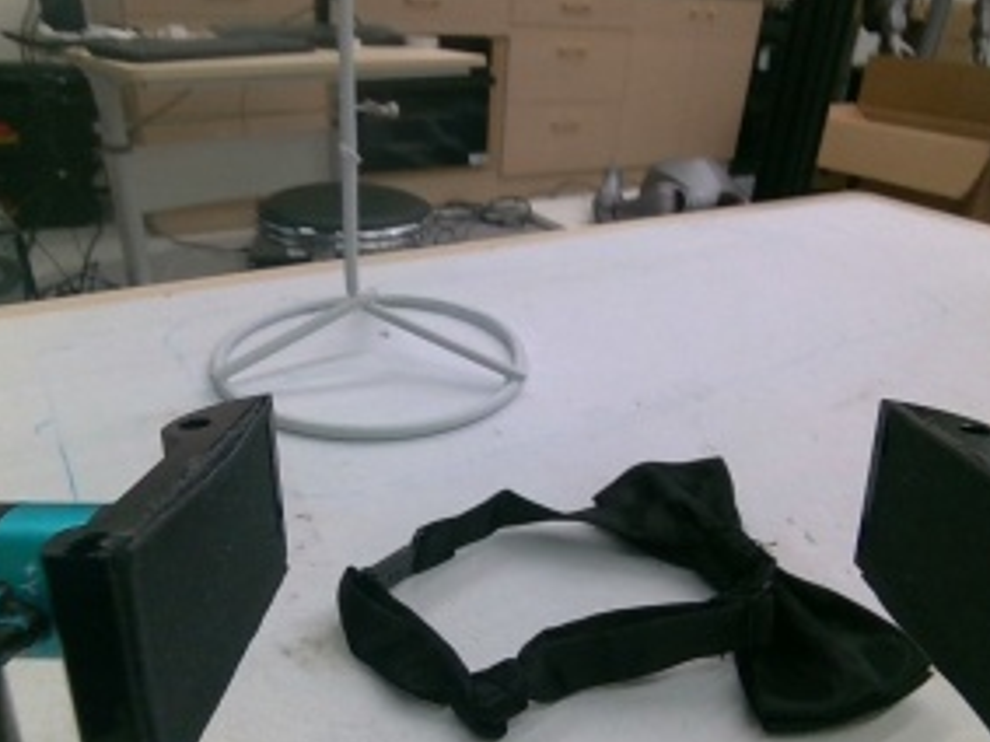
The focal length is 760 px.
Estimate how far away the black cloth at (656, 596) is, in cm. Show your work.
Real size ≈ 13.1 cm
Opposite edges: (340, 604), (833, 593)
Size in pixels = √((833 − 340)² + (604 − 593)²) = 493 px
Depth = focal length × real size / size in pixels = 760 × 13.1 / 493 = 20.2 cm
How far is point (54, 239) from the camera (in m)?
2.311
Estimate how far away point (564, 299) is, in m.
0.421
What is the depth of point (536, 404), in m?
0.316
